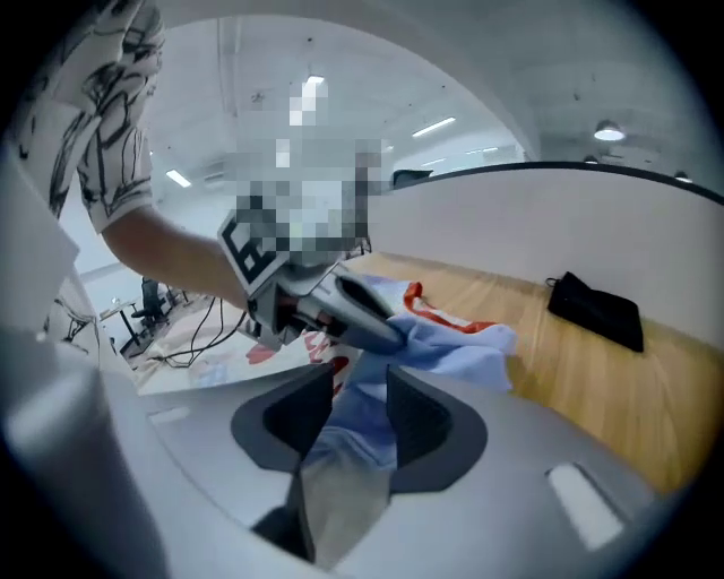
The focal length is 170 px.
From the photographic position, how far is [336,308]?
127 millimetres

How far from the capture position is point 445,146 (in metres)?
3.829

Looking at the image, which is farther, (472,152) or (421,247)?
(472,152)

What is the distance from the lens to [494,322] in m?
0.216

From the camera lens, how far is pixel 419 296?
31.6cm

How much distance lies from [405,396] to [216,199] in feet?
18.528

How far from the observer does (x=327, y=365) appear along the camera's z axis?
10.1 cm

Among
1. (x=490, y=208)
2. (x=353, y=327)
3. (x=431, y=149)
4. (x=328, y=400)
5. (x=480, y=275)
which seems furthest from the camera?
(x=431, y=149)

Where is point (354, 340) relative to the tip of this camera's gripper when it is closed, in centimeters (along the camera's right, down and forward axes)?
(0.1, -0.5, 2.8)

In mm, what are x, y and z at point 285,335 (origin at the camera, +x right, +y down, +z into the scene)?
(-75, 53, 157)

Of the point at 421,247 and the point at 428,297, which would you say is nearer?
the point at 428,297

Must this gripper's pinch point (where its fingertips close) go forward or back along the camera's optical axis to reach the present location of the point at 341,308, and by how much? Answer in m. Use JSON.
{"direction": "forward", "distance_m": 0.023}

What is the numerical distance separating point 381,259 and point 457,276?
0.296 m

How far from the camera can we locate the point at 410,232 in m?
0.556

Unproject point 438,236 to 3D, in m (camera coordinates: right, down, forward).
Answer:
(0.226, -0.132, 0.469)

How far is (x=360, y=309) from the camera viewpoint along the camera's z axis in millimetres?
141

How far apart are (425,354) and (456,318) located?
12.6cm

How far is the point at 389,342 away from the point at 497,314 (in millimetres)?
215

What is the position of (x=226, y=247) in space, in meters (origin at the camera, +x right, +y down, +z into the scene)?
(-0.107, -0.028, 0.114)

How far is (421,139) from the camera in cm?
415.0

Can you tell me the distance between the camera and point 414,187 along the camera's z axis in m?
0.473

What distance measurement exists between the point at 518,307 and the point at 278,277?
0.351 meters

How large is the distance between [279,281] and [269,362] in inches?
6.62

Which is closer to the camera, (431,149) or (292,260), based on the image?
(292,260)

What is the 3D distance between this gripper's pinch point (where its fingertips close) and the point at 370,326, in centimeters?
3.5

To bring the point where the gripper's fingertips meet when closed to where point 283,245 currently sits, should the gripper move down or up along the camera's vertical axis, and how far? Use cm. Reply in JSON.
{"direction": "up", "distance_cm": 7.6}

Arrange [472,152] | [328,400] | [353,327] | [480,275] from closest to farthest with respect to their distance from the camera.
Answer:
[328,400], [353,327], [480,275], [472,152]
